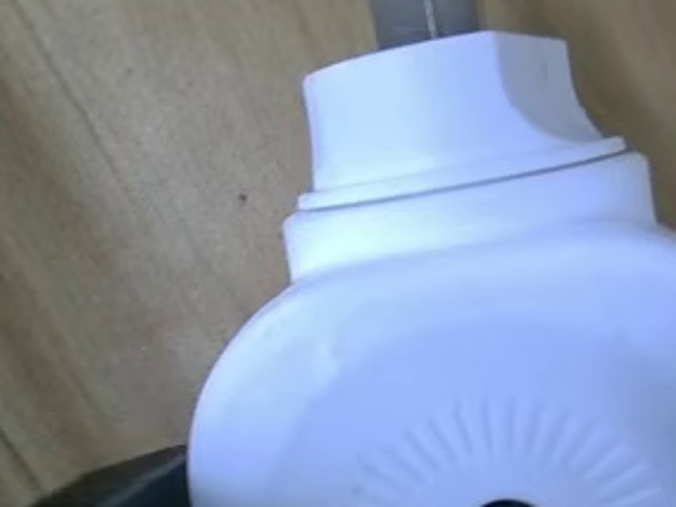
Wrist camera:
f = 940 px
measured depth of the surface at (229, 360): 87mm
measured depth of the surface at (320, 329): 82mm
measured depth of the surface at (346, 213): 85mm
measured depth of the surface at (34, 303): 127mm
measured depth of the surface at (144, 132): 122mm
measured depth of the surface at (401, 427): 81mm
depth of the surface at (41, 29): 122mm
